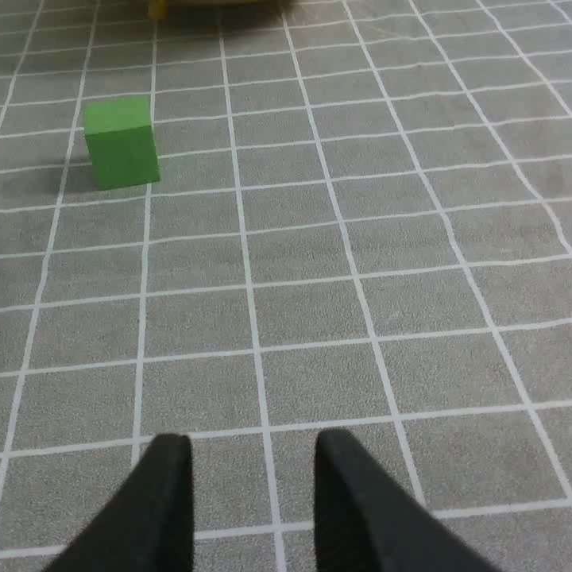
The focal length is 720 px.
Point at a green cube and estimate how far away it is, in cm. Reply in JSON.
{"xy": [121, 144], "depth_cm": 39.3}
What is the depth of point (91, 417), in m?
0.29
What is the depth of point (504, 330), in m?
0.32
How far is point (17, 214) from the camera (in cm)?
38.9
